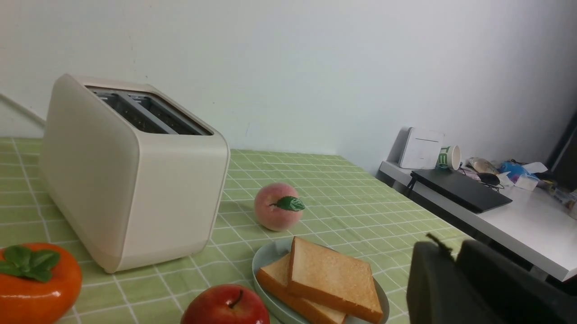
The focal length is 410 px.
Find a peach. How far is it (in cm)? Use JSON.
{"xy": [279, 206], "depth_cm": 62.4}
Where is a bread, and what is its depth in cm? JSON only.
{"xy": [329, 276], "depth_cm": 51.8}
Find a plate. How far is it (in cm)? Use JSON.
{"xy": [275, 250], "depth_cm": 58.0}
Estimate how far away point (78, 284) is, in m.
0.36
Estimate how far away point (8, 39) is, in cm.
60.8
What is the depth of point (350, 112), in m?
1.18
